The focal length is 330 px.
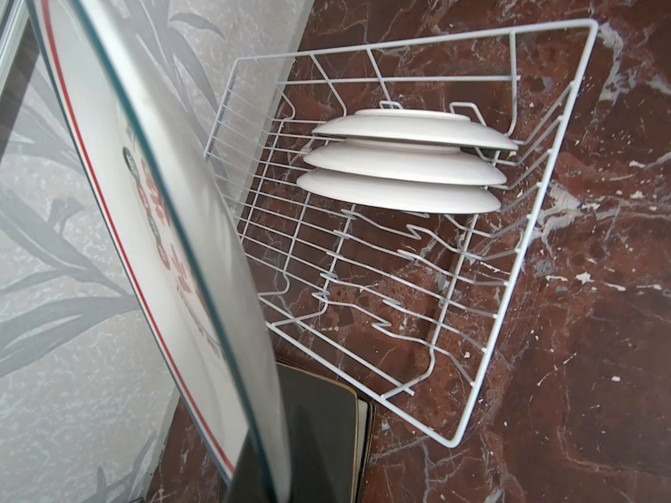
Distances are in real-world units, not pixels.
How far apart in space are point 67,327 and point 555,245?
63.2cm

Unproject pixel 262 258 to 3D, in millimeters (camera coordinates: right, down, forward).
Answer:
(-129, 11, 554)

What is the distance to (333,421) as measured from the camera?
0.395 m

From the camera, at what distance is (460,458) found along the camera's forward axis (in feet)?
1.223

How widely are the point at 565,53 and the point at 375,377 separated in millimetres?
406

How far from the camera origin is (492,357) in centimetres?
37.5

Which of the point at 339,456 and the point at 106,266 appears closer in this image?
the point at 339,456

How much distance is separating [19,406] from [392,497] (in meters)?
0.515

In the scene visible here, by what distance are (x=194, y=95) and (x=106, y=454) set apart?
2.003 ft

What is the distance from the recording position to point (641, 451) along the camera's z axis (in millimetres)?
316

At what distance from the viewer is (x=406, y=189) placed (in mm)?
275

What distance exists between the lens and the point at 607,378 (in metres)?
0.333

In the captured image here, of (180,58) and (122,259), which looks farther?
(180,58)

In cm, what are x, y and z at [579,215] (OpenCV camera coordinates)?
(23.6, -3.4, 36.4)

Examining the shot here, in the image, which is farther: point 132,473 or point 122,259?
point 132,473

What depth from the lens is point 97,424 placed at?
0.514 meters

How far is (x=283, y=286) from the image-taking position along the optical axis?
52.1cm

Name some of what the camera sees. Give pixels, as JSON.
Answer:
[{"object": "dish rack", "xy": [455, 441]}, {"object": "round white plate", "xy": [142, 200]}]
